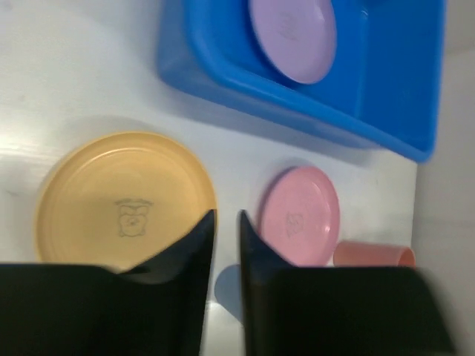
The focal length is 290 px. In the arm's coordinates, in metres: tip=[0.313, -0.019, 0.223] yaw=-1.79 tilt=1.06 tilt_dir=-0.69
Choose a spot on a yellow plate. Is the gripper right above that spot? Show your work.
Yellow plate: at (128, 194)
Spot straight below the gripper: (110, 196)
Error right in the image ≈ 0.020 m
Error up in the image ≈ 0.001 m
Image right, in the arm's axes = (cos(yaw), sin(yaw)) = (cos(-1.79), sin(-1.79)) = (-0.217, -0.976)
Image up, in the arm's axes = (-sin(yaw), cos(yaw)) = (0.976, -0.217)
Move = error right · image right + error up · image up = 0.020 · (-0.217, -0.976) + 0.001 · (0.976, -0.217) = (-0.003, -0.020) m
Goal = tip + move = (0.313, -0.019) + (-0.003, -0.020) = (0.310, -0.039) m
Distance to move = √((-0.003)² + (-0.020)²) = 0.02022 m
Lined up (within 0.02 m)? 0.02022 ≥ 0.02, so no
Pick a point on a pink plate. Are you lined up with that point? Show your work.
Pink plate: at (300, 209)
Spot straight below the gripper: (110, 196)
Error right in the image ≈ 0.320 m
Error up in the image ≈ -0.031 m
Image right, in the arm's axes = (cos(yaw), sin(yaw)) = (cos(-1.79), sin(-1.79)) = (-0.217, -0.976)
Image up, in the arm's axes = (-sin(yaw), cos(yaw)) = (0.976, -0.217)
Move = error right · image right + error up · image up = 0.320 · (-0.217, -0.976) + (-0.031) · (0.976, -0.217) = (-0.100, -0.306) m
Goal = tip + move = (0.313, -0.019) + (-0.100, -0.306) = (0.213, -0.325) m
Distance to move = √((-0.100)² + (-0.306)²) = 0.322 m
Lined up (within 0.02 m)? 0.322 ≥ 0.02, so no
